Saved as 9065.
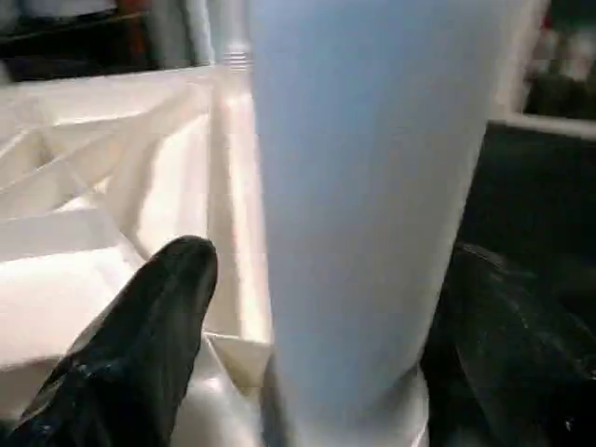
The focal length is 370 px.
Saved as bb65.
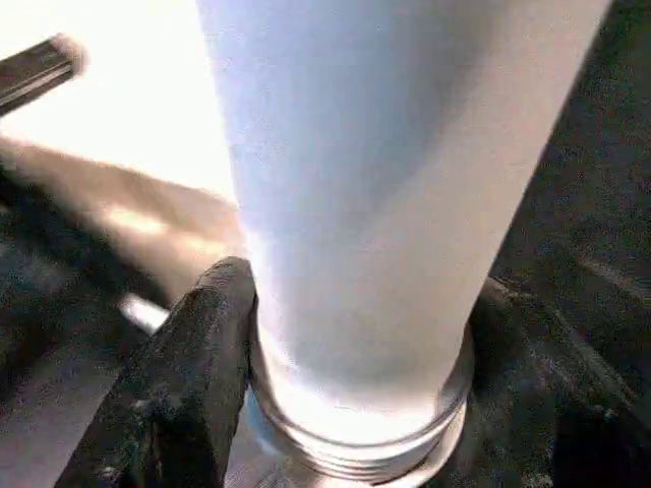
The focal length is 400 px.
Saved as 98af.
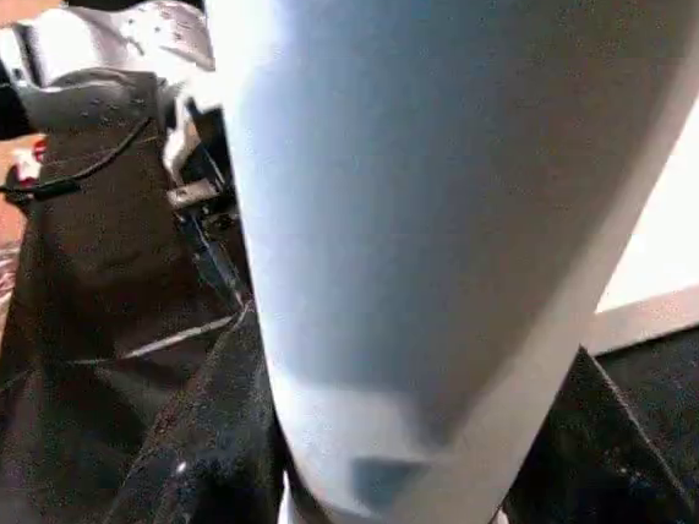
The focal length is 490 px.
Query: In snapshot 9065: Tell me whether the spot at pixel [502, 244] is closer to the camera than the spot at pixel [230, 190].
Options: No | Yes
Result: Yes
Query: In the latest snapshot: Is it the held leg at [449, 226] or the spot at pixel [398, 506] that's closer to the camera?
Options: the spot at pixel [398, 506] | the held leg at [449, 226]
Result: the held leg at [449, 226]
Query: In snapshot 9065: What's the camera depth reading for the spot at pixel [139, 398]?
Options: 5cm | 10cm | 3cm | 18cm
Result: 5cm
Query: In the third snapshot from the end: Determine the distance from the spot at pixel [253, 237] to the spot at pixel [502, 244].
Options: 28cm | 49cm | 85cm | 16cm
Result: 16cm
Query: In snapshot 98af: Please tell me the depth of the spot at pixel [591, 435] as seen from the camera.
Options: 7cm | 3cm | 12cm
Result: 7cm
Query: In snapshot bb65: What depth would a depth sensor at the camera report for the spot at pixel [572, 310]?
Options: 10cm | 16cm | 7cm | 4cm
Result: 16cm
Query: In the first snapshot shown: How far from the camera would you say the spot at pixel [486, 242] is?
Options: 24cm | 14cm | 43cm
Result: 24cm
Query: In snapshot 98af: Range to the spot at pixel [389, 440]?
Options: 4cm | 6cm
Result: 6cm
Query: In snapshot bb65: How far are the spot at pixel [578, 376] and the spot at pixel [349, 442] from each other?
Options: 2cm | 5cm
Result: 5cm
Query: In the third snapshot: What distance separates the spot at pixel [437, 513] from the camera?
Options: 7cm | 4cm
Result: 7cm
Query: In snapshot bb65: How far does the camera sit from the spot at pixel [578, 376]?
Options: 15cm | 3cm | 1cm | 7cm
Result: 7cm
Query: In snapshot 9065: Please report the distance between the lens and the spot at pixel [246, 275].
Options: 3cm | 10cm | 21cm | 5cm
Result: 21cm
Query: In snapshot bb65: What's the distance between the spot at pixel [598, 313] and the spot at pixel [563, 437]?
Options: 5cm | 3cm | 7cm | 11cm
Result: 11cm
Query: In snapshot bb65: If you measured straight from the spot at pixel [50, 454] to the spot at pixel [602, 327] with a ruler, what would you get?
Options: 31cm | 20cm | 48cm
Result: 20cm
